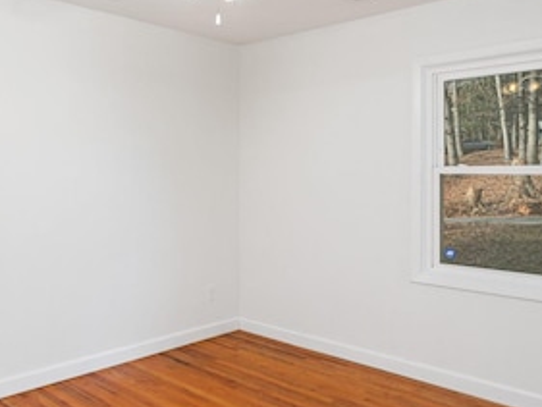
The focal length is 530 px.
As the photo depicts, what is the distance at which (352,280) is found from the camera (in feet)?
13.6

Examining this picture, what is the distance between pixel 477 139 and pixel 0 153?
2996mm

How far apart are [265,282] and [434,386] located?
1.38m

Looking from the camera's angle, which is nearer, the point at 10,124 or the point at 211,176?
the point at 10,124

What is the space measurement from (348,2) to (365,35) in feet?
1.48

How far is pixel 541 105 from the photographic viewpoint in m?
3.57

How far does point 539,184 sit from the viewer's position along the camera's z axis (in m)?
3.64

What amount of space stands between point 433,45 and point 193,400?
2.70 meters

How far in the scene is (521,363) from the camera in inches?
141

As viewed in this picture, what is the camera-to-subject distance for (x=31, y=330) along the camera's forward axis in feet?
10.3

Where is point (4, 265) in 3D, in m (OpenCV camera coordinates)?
(-1.60, 0.38, 2.95)

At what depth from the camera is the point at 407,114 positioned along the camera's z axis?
12.6 ft

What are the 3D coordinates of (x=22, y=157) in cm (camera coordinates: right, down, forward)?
(-153, -28, 300)

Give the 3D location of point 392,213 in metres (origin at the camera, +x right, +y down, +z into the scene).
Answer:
(0.77, 0.05, 3.95)

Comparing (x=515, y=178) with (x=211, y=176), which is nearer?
(x=515, y=178)

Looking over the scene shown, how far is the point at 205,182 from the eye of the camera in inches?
170

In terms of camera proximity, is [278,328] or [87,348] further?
[278,328]

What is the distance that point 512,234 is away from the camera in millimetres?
3712

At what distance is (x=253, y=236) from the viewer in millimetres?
4598

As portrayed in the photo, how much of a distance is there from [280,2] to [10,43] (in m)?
1.73

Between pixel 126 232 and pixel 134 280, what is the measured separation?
1.19 feet

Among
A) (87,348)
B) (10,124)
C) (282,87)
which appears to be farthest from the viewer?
(282,87)

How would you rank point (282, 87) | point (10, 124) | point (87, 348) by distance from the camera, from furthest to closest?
point (282, 87) → point (87, 348) → point (10, 124)
